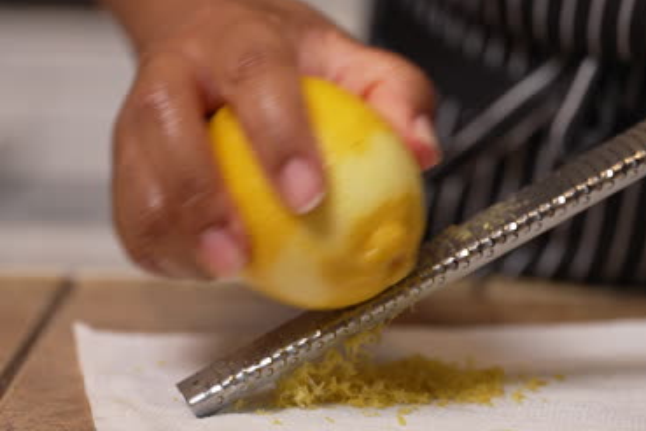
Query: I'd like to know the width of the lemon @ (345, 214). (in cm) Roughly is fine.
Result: 6 cm
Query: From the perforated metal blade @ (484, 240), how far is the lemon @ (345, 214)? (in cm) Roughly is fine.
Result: 5 cm
